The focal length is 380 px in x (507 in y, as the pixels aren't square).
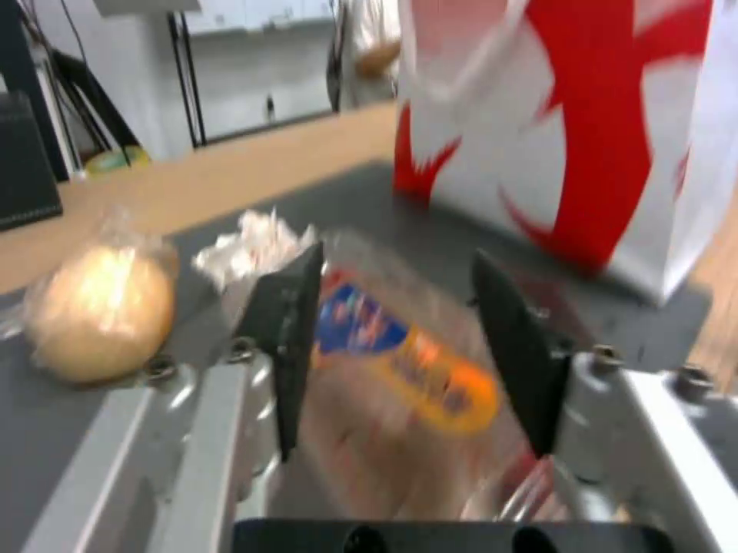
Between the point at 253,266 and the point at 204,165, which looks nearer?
the point at 253,266

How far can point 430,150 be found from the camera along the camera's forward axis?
15.04 inches

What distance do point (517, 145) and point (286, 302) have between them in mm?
262

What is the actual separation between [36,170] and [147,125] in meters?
2.330

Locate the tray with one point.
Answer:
(400, 368)

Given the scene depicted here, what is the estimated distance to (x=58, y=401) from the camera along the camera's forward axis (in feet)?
0.751

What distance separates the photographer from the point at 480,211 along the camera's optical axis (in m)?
0.365

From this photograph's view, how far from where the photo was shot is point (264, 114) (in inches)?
115.72

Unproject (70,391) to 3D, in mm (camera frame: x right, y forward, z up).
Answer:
(-188, 234, -55)

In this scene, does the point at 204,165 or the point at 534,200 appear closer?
the point at 534,200

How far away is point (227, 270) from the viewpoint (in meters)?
0.303

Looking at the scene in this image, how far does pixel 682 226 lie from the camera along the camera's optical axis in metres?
0.256

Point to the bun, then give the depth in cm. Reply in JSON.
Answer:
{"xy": [100, 307], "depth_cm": 22.6}

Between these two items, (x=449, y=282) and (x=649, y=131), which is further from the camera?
(x=449, y=282)

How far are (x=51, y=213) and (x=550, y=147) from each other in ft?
1.672

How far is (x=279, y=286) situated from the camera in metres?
0.102

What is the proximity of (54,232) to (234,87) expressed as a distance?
8.568ft

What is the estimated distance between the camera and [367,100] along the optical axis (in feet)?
6.353

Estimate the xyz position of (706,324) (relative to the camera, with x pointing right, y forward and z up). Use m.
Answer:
(0.253, 0.276, -0.028)
